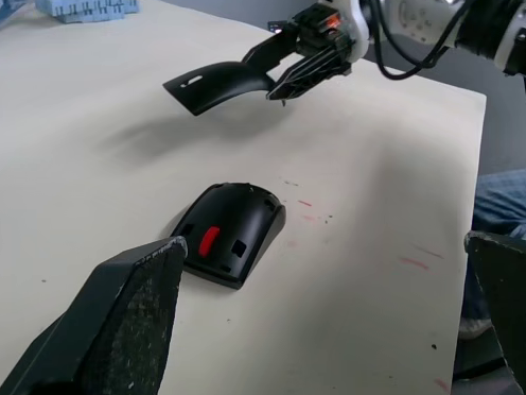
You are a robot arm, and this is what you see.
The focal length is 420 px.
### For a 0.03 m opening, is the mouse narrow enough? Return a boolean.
False

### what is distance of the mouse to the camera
About 0.267 m.

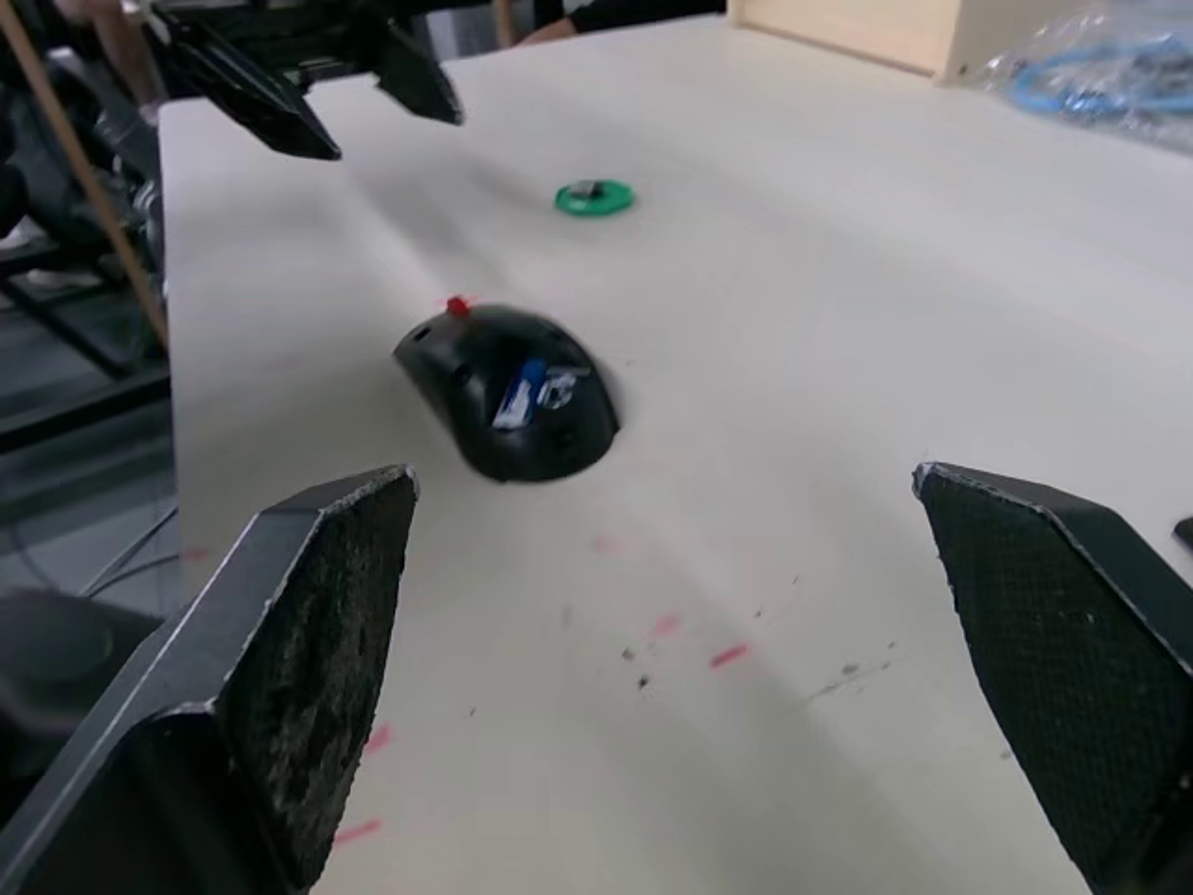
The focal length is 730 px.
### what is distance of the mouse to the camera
About 0.261 m.

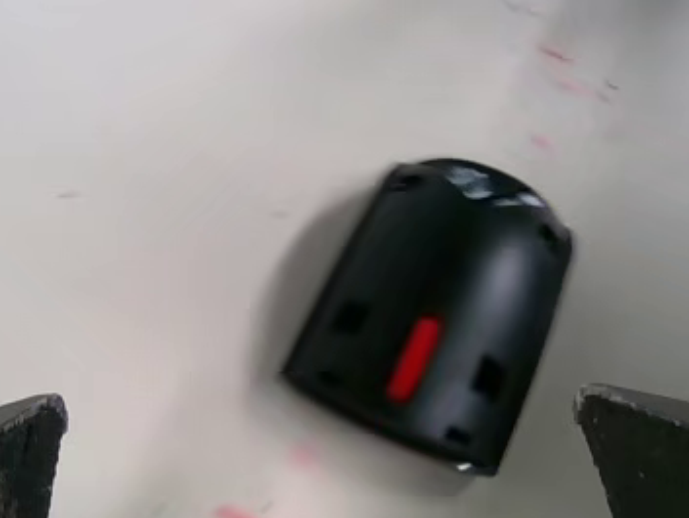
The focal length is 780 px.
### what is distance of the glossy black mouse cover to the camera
About 0.185 m.

